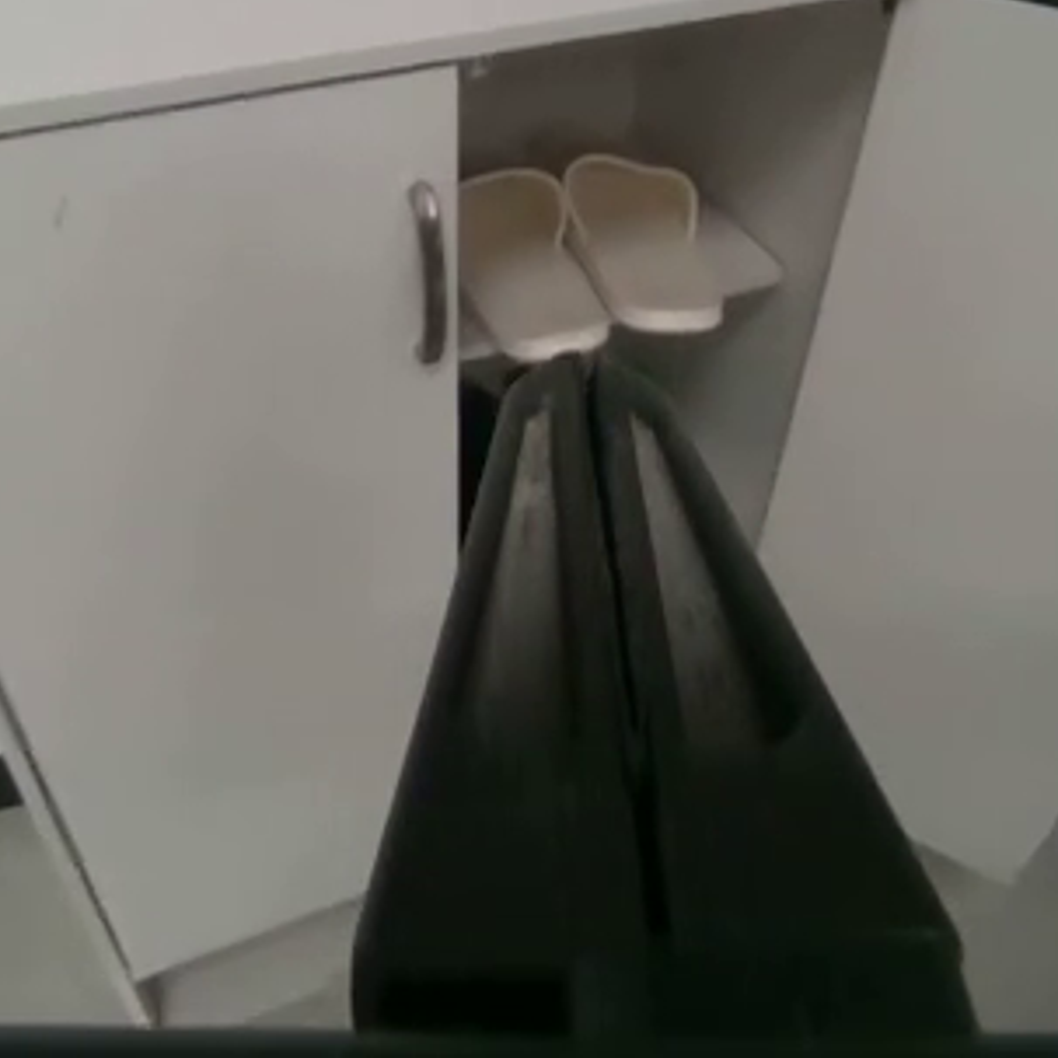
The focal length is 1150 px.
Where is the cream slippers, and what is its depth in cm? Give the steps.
Location: (623, 246)
Edge pixels: (579, 253), (697, 236)
Size in pixels = sqrt((697 - 579)^2 + (253 - 236)^2) = 119 px
Physical size: about 7.3 cm
Distance = focal length * physical size / size in pixels = 1150 * 7.3 / 119 = 70.5 cm
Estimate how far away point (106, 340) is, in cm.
43.4
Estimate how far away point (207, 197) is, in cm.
41.7
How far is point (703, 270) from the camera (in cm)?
64.9
